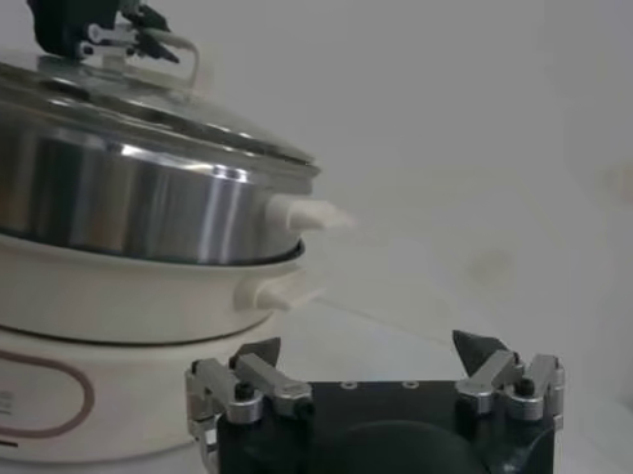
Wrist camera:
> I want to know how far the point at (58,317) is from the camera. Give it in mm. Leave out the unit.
247
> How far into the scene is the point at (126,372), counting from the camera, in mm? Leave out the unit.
264
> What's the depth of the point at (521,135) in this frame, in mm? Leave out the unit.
609
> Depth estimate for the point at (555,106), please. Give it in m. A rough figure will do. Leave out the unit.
0.59
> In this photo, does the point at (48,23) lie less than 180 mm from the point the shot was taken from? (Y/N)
N
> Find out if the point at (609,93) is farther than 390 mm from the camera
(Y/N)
Y
